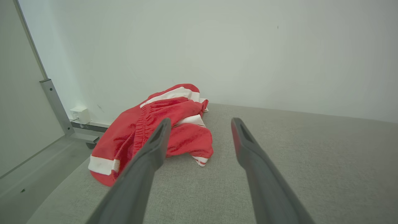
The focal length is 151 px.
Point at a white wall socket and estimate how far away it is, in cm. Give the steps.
Pixel: (80, 114)
Edge pixels: (77, 105), (85, 124)
Size in pixels = √((85 - 77)² + (124 - 105)²) = 21 px
Real size ≈ 11.7 cm
Depth = focal length × real size / size in pixels = 151 × 11.7 / 21 = 84.1 cm
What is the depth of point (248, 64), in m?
0.591
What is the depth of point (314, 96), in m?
0.589
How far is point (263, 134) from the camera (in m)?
0.343
